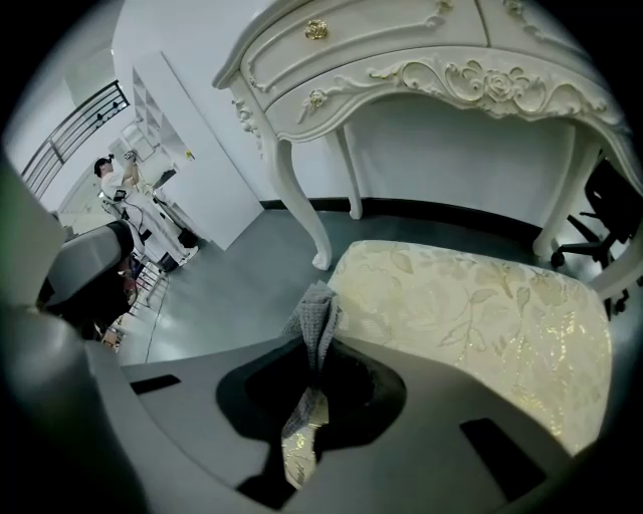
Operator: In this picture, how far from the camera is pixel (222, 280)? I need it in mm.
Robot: About 1041 mm.
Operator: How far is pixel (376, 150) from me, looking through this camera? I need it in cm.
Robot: The camera is 55.0 cm from pixel (376, 150).
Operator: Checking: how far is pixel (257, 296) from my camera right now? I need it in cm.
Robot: Roughly 82.9 cm.
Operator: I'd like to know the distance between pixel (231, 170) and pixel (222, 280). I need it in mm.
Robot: Roughly 954 mm in a straight line.
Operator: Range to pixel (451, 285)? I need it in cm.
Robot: Depth: 9.6 cm.
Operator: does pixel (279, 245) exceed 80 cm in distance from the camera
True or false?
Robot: true
